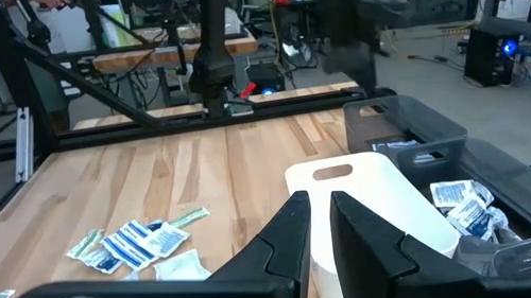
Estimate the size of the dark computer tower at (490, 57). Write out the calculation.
Actual size ≈ 45.7 cm
Endpoints: (486, 86), (494, 33)
Apparent size = √((494 − 486)² + (86 − 33)²) = 54 px
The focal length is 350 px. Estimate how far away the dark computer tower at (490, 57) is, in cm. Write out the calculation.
Depth = focal length × actual size / apparent size = 350 × 45.7 / 54 = 296.2 cm
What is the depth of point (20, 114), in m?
0.678
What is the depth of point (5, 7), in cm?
63.0
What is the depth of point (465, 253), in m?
0.309
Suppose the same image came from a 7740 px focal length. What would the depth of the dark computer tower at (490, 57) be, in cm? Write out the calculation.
Depth = focal length × actual size / apparent size = 7740 × 45.7 / 54 = 6550.3 cm
